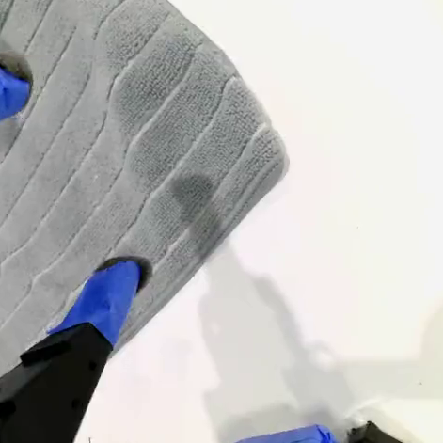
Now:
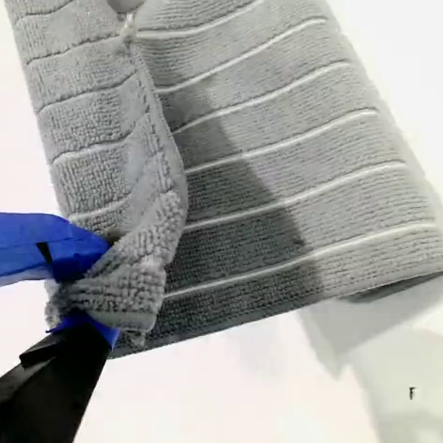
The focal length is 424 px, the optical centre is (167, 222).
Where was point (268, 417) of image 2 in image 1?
out of view
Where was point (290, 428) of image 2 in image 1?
out of view
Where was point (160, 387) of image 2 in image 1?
out of view
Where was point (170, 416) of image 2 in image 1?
out of view
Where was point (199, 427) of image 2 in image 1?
out of view
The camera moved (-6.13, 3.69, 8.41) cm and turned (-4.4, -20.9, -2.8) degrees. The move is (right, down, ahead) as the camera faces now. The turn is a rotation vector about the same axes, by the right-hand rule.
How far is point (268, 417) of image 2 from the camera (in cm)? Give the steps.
In image 1: out of view, so can't triangulate
Depth ≈ 24.2 cm
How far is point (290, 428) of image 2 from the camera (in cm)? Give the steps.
In image 1: out of view, so can't triangulate
Depth ≈ 23.2 cm
